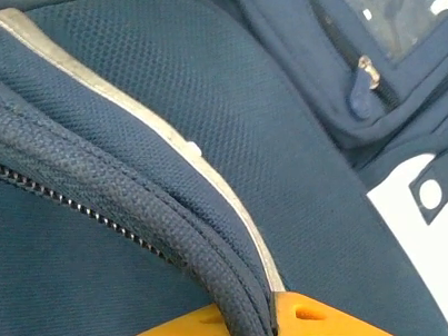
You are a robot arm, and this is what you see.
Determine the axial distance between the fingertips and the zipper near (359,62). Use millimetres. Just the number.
141
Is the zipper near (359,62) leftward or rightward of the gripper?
right
